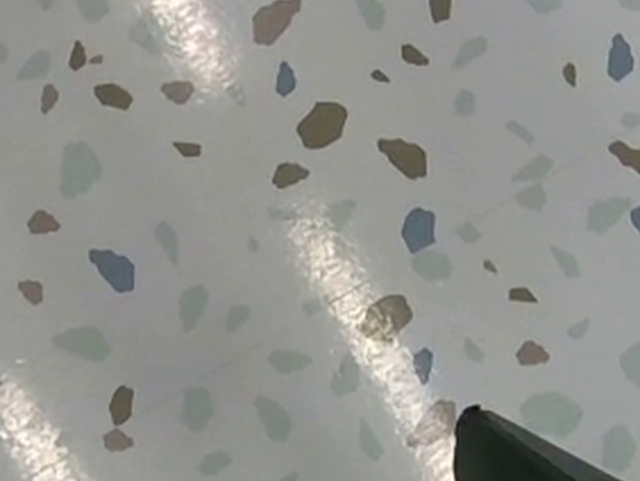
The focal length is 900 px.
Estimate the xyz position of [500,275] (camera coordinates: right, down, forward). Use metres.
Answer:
(0.062, 0.013, 0.322)

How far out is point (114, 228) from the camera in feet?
1.019

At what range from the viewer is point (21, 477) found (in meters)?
0.300

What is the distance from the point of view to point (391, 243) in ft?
1.047

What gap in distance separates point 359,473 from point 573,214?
11.7 cm

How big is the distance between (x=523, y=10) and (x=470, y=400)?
0.450ft

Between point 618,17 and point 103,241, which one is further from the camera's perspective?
point 618,17

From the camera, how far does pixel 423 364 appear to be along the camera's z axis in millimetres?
316

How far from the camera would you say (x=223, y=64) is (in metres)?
0.319

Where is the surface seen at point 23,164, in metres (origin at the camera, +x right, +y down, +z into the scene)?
(-0.105, -0.027, 0.310)

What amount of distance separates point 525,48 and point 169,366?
0.167 metres

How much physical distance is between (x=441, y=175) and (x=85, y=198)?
0.125 metres

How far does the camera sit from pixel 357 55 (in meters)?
0.324

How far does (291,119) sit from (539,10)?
0.094 meters

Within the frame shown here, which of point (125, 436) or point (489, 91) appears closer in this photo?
point (125, 436)

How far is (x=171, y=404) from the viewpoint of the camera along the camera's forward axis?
0.307 m

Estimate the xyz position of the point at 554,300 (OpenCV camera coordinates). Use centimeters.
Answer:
(8.1, 2.2, 32.3)

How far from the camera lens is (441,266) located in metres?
0.320

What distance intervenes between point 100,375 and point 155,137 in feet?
0.282

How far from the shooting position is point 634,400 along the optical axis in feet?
1.057
